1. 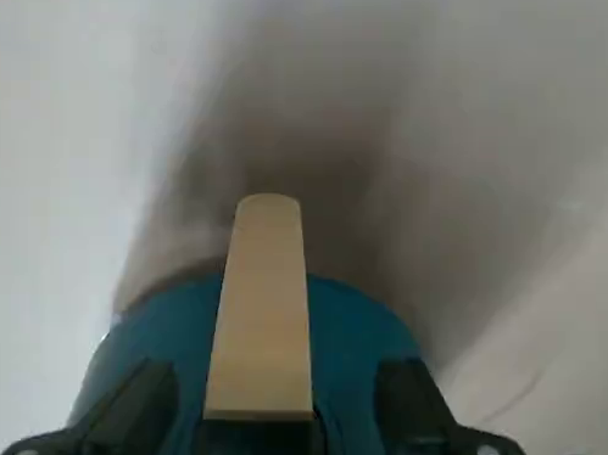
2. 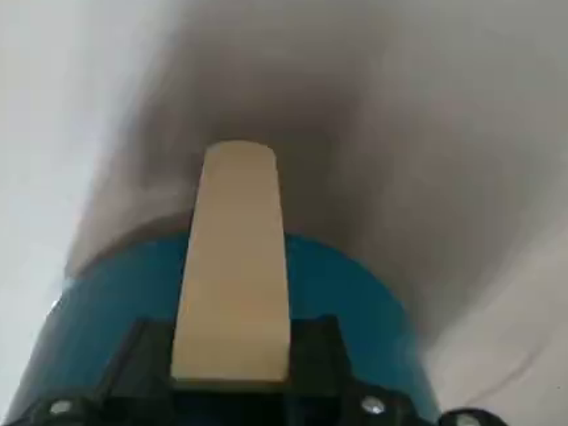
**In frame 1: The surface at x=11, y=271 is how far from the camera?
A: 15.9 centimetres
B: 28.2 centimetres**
B

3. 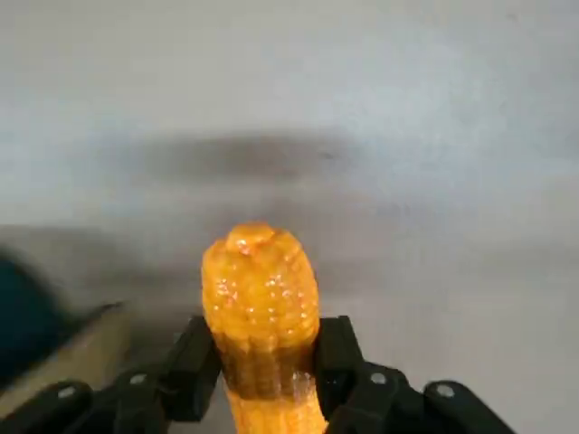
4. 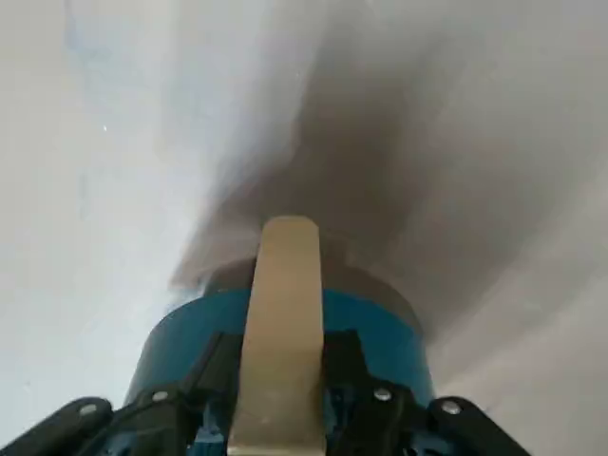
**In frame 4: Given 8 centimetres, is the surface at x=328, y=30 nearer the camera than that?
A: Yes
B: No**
B

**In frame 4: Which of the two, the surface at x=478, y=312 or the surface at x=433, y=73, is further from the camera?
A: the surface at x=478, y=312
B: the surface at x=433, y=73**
A

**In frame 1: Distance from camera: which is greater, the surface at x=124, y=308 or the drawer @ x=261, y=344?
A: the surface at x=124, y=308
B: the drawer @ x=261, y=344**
A

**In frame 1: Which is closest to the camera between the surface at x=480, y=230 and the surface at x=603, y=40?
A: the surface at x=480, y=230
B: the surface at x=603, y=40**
B

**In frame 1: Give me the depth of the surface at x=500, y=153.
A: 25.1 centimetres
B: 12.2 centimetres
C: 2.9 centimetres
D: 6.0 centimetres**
A

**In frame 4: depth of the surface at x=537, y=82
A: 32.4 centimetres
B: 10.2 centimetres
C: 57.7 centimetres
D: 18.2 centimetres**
D

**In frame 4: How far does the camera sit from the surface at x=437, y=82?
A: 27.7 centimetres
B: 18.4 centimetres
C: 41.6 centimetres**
B

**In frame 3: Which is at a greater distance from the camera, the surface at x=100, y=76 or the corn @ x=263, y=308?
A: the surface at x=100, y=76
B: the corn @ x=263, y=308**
A

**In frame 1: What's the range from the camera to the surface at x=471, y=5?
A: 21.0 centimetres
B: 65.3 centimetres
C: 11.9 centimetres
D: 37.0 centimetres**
A

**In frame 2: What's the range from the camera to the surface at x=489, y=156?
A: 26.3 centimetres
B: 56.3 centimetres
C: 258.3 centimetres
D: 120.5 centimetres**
A

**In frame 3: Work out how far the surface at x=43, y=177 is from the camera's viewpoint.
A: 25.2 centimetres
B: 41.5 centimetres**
A

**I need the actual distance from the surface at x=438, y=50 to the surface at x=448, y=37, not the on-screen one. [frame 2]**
0.7 centimetres

